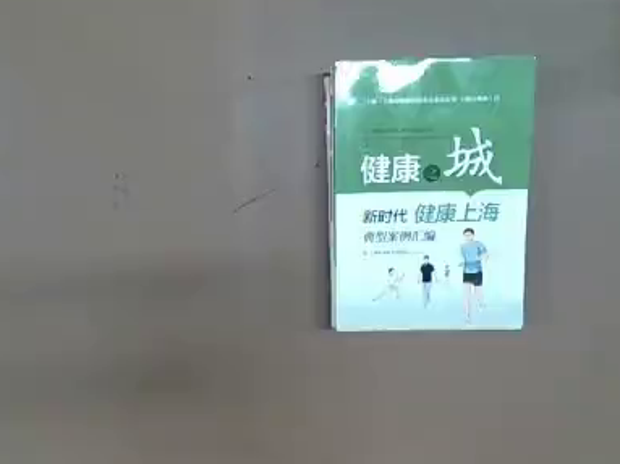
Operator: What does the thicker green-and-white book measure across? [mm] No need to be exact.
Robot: 179
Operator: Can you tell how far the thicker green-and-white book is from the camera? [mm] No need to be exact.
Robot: 560
